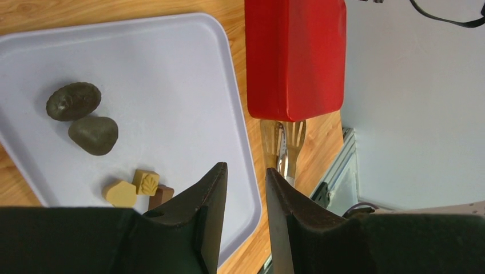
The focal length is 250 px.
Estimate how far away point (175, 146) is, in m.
0.267
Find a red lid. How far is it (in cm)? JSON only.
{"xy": [295, 28], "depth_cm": 29.8}
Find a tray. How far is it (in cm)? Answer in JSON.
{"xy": [155, 61], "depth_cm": 23.9}
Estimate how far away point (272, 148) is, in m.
0.383
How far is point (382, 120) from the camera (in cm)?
64.7
